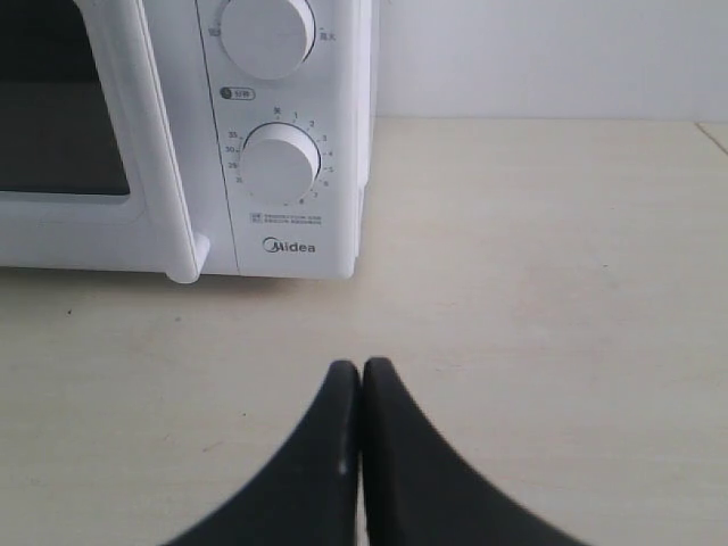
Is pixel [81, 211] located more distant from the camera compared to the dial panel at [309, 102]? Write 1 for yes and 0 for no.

1

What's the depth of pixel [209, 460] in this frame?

29.3 centimeters

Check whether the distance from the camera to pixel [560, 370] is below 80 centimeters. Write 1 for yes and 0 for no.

1

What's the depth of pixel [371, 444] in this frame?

9.2 centimeters

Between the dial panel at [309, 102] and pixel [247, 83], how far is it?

3.4 centimeters

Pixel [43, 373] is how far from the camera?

34.1 centimeters

